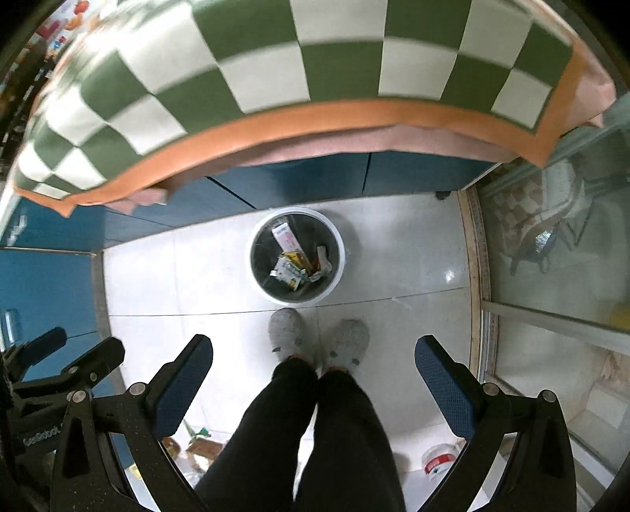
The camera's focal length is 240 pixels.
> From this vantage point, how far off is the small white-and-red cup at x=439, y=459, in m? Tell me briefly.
Estimated at 0.711 meters.
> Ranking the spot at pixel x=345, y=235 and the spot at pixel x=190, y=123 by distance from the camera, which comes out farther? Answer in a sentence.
The spot at pixel x=345, y=235, it's more distant.
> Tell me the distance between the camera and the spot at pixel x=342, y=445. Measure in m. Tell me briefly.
Somewhere near 0.352 meters.
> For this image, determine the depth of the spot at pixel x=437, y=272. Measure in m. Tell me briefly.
Maybe 0.810 meters.
